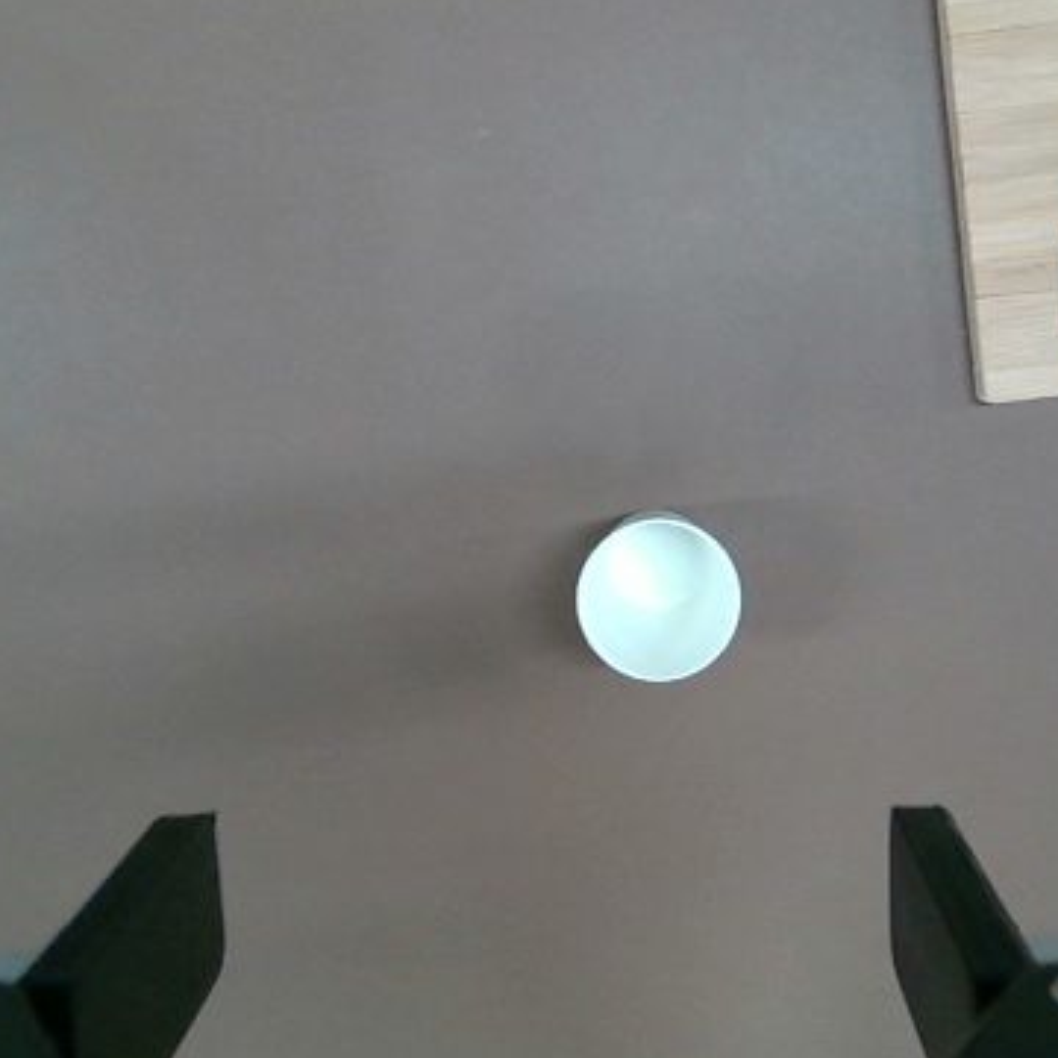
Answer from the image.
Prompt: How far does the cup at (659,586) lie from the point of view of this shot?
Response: From the lens, the cup at (659,586) is about 54.0 centimetres away.

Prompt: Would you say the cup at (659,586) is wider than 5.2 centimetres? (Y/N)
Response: Y.

